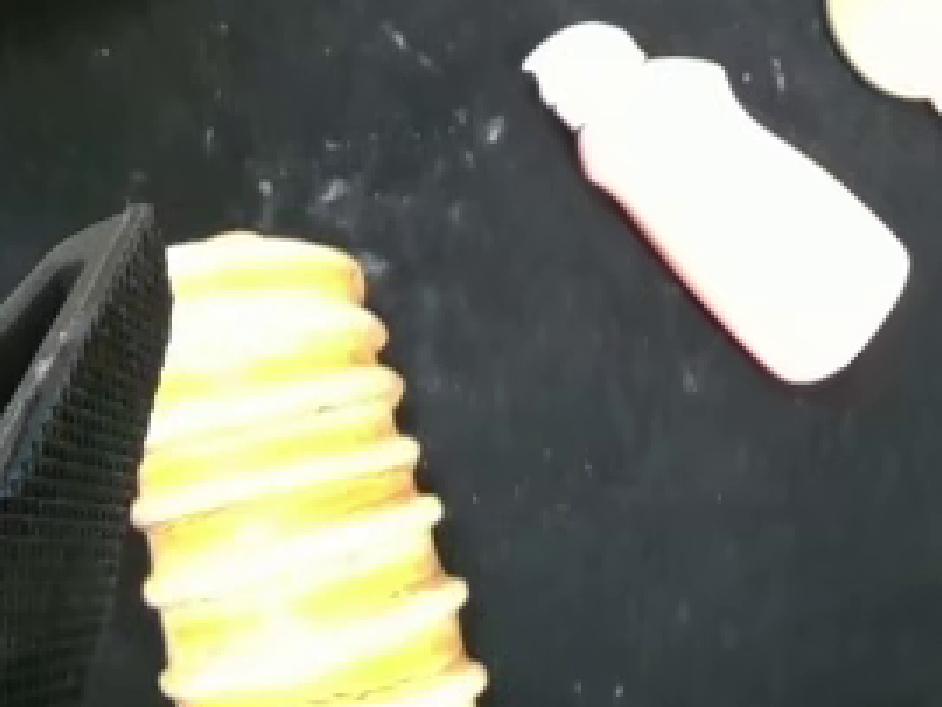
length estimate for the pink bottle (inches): 4.6
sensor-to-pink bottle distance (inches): 11.8
